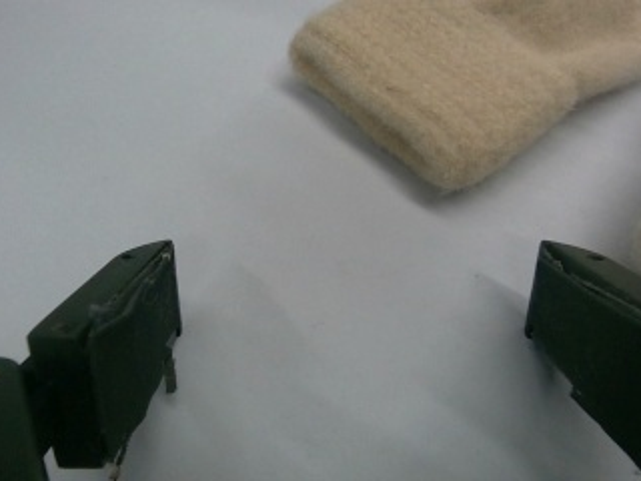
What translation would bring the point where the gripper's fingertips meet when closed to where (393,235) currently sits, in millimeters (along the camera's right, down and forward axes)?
(12, -10, 4)

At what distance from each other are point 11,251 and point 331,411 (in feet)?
0.31

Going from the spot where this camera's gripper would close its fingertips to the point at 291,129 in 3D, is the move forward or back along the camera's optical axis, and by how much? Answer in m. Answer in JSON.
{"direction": "forward", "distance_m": 0.023}

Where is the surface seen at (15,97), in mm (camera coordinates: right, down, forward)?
(-103, -48, 143)

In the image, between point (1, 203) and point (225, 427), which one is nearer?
point (225, 427)

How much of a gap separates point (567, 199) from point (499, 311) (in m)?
0.04

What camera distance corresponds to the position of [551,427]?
9.3cm

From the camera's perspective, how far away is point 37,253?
0.371 ft

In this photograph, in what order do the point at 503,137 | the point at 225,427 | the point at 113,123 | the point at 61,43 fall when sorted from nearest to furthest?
1. the point at 225,427
2. the point at 503,137
3. the point at 113,123
4. the point at 61,43

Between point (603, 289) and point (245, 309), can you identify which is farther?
point (245, 309)

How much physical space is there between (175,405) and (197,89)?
0.10 metres

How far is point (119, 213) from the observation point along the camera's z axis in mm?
120

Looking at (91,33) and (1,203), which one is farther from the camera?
(91,33)

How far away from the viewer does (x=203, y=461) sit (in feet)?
0.29

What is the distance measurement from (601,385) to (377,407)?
4.3 cm

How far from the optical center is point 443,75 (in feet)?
0.40

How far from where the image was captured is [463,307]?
10.6cm

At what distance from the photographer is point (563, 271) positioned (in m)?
0.08

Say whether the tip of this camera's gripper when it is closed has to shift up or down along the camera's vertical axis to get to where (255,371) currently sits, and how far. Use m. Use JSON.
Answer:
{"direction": "down", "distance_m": 0.021}

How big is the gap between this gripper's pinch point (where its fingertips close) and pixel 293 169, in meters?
0.04

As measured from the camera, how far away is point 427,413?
9.4cm

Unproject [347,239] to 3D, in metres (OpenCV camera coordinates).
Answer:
(0.007, 0.000, 0.116)

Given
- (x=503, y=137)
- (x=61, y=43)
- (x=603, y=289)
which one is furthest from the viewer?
(x=61, y=43)

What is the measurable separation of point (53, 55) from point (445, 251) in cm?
15.2

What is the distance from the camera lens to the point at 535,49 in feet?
0.43

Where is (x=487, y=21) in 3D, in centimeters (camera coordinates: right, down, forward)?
(5.1, -6.7, 13.4)

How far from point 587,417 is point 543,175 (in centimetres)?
6.6
